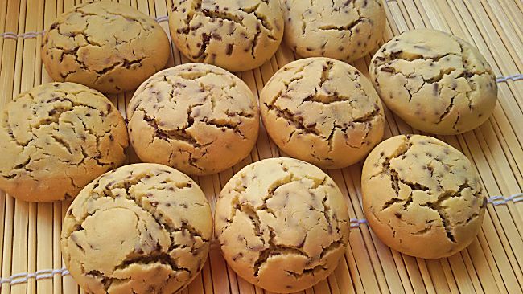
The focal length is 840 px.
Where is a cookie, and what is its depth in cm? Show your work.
Pixel: (193, 118)
Edge pixels: (127, 115), (257, 121)
Size in pixels = sqrt((257 - 127)**2 + (121 - 115)**2) = 130 px
Physical size ~ 5.4 cm
Distance = focal length * physical size / size in pixels = 840 * 5.4 / 130 = 34.9 cm
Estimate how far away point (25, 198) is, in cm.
34.3
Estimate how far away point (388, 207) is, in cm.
33.5
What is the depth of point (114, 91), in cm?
37.5
